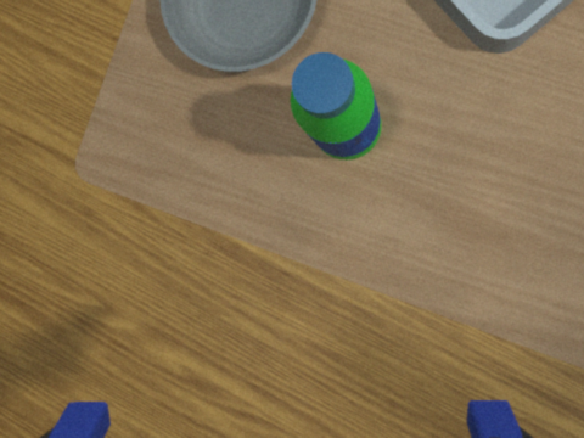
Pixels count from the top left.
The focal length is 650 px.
The vector from the surface at (542,9) to the bottle at (336,106) has a length of 0.152m.
The z-distance from the camera to the surface at (342,405) is 0.410m.
From the camera's viewpoint, the closer of the surface at (214,20) and the bottle at (336,106) is the bottle at (336,106).
Measured from the camera, the surface at (542,9) is 0.373m away.
Measured point to point, the surface at (342,405) and the surface at (44,276) are 0.221m apart.
The surface at (504,96) lies at a distance from the surface at (191,421) of about 0.288m.
